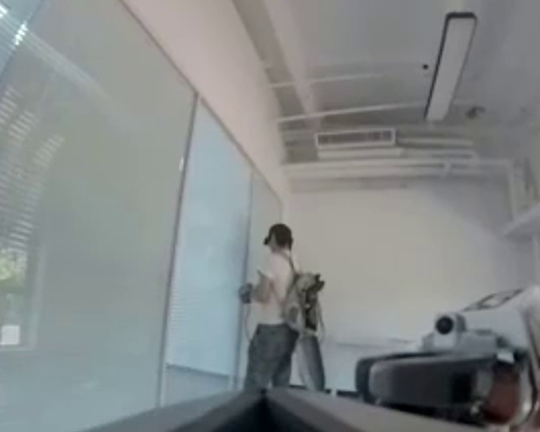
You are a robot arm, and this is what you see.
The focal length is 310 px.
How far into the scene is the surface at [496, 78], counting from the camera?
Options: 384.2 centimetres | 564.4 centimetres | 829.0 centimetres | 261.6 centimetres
261.6 centimetres
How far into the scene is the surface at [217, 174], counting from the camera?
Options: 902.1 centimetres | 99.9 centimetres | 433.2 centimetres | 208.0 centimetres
208.0 centimetres
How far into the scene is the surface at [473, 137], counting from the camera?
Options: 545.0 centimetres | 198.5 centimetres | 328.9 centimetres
328.9 centimetres
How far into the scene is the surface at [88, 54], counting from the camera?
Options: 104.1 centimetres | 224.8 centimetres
104.1 centimetres
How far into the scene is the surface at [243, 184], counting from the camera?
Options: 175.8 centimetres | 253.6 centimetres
253.6 centimetres
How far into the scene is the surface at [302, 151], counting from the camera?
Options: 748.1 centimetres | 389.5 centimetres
389.5 centimetres
